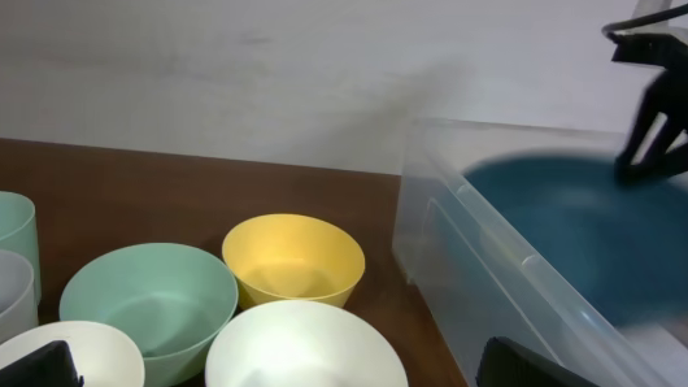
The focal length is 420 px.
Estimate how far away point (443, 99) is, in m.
0.58
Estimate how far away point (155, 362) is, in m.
0.25
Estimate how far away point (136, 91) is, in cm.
57.9
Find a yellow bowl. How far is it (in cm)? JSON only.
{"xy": [295, 259], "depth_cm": 40.9}
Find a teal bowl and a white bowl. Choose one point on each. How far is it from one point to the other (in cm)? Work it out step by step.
Teal bowl: pixel (156, 290), depth ≈ 34.8 cm
White bowl: pixel (309, 382), depth ≈ 28.9 cm
Gap in the image plane ≈ 13.4 cm
Depth gap = 34.8 - 28.9 = 5.9 cm
Distance = √(gap in the image plane² + depth gap²) = √(13.4² + 5.9²) = 14.6 cm
